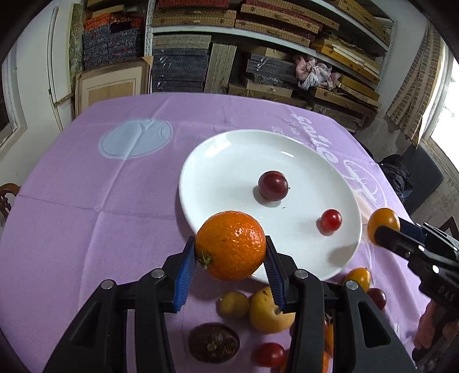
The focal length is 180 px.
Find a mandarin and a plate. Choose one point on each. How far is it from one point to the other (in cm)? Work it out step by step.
Mandarin: pixel (230, 245), depth: about 9.1 cm
Plate: pixel (229, 155), depth: about 27.0 cm
Difference in the image plane: about 8.9 cm
Depth difference = 27.0 - 9.1 = 17.9 cm
Total distance = sqrt(difference in the image plane^2 + depth difference^2) = sqrt(8.9^2 + 17.9^2) = 20.0 cm
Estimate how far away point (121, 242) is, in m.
0.169
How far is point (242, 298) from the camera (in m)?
0.131
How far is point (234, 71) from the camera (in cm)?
110.1
